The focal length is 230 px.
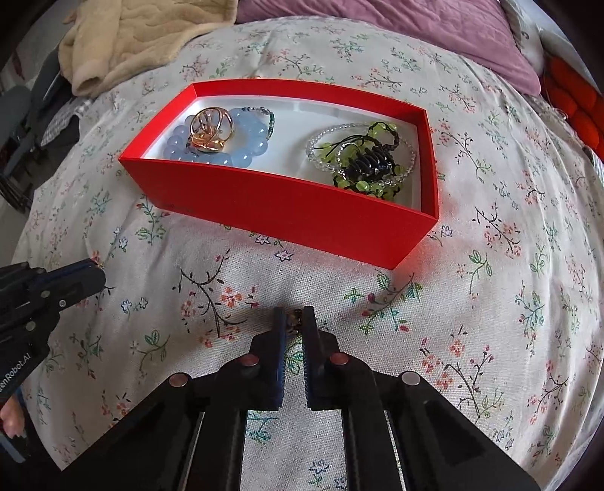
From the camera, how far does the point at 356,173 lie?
100 mm

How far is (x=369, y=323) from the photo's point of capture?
11.3cm

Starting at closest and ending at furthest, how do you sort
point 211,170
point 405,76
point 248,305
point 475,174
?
point 211,170
point 248,305
point 475,174
point 405,76

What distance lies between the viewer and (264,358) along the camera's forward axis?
8.1cm

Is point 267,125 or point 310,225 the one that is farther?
point 267,125

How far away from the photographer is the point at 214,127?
125mm

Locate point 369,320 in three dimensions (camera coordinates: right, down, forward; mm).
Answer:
(39, 34, 114)

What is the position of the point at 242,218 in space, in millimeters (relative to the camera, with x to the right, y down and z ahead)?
(-29, -21, 127)

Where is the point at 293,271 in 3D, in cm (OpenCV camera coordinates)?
(-0.1, 0.9, 12.7)

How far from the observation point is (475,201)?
13.9cm

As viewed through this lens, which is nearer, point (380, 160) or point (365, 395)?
point (365, 395)

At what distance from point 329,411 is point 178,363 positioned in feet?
0.286

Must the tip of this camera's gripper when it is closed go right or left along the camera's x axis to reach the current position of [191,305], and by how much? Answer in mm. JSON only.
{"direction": "left", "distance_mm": 61}

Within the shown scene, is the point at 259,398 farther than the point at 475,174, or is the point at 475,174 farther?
the point at 475,174

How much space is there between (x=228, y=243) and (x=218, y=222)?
0.018 meters

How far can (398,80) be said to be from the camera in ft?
0.656

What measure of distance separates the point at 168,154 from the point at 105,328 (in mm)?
128

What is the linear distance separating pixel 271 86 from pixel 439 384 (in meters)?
0.215

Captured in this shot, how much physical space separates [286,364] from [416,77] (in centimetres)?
33.5

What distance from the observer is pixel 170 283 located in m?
0.130

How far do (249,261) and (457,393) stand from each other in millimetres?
145

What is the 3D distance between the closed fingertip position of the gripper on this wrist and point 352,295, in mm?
34

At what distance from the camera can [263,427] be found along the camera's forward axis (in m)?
0.097

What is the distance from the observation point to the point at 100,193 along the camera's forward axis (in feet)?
0.535

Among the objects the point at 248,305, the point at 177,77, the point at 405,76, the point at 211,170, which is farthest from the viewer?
the point at 177,77

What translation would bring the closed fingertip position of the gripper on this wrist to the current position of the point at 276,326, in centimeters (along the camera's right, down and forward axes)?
(-0.9, -0.5, -3.0)

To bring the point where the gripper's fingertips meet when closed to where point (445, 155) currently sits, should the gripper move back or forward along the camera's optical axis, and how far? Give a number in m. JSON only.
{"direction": "forward", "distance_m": 0.028}
